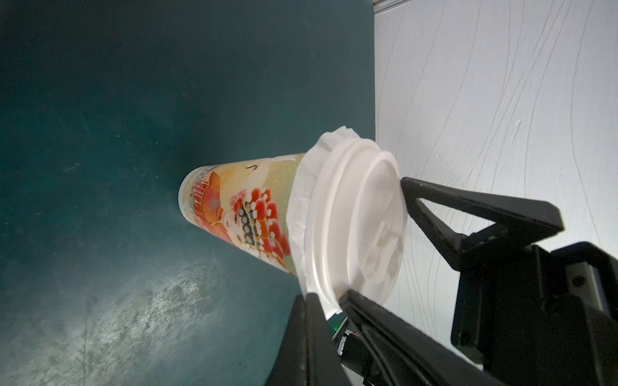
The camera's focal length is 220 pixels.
The rigid white lid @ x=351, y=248 lies at roughly 0.093 meters from the camera.
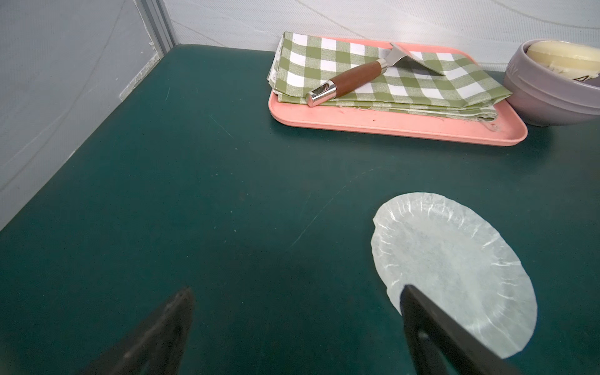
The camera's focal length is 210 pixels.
The thin crinkled greyish-white leak-proof paper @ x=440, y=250 lies at roughly 0.173 meters from the camera.
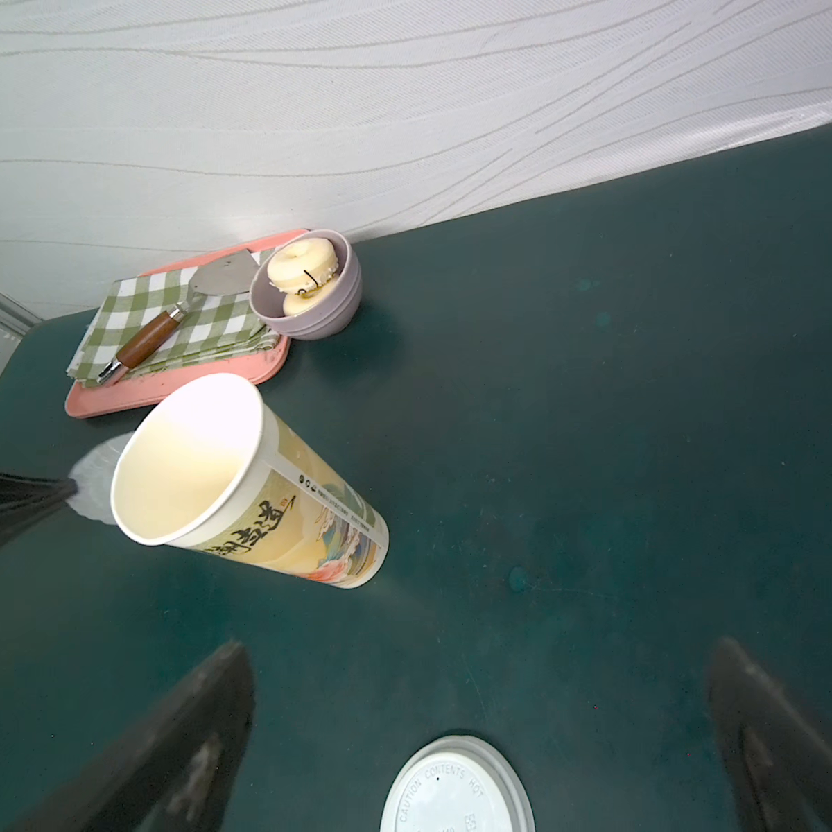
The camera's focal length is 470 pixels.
The lid @ x=460, y=790 lies at roughly 0.274 meters from the camera.
